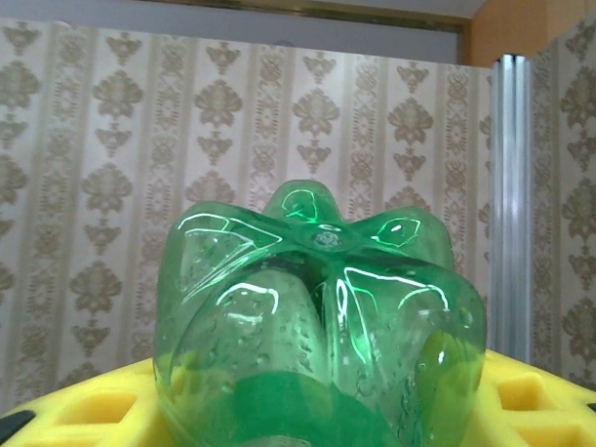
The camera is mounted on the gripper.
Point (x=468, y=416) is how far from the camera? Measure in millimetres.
approximately 61 mm
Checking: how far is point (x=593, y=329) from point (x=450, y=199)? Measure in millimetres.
approximately 234 mm
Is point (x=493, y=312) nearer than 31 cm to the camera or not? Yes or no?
no
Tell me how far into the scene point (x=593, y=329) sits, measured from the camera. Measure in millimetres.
approximately 405 mm
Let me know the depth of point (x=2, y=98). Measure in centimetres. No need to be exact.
approximately 52 cm
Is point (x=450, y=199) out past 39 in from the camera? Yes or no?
no
